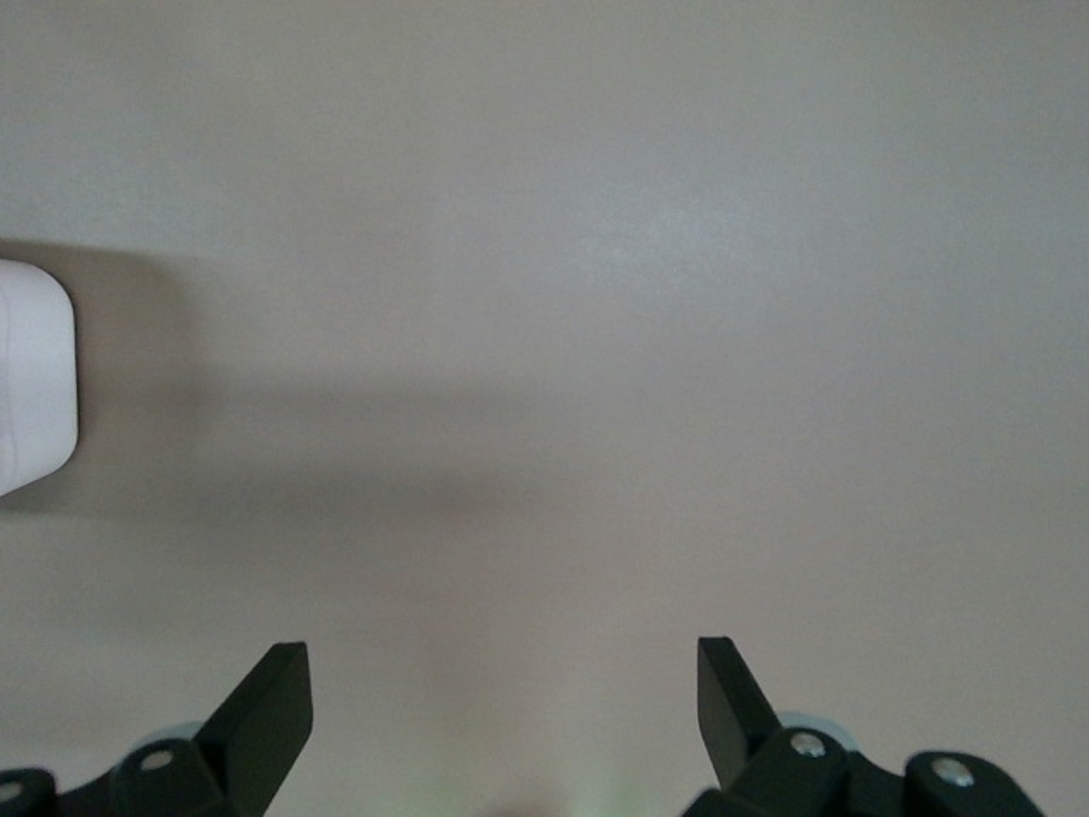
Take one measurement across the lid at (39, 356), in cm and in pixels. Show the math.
Physical size: about 18.3 cm
Opposite edges: (39, 268), (39, 479)
Size in pixels = 479 - 268 = 211 px
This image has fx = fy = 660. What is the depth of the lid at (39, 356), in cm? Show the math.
Depth = focal length * physical size / size in pixels = 660 * 18.3 / 211 = 57.2 cm
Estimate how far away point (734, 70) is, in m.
0.56
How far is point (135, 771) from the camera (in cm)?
10.2
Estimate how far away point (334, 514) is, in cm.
63.1
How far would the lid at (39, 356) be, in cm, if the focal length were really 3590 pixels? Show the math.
Depth = focal length * physical size / size in pixels = 3590 * 18.3 / 211 = 311.4 cm
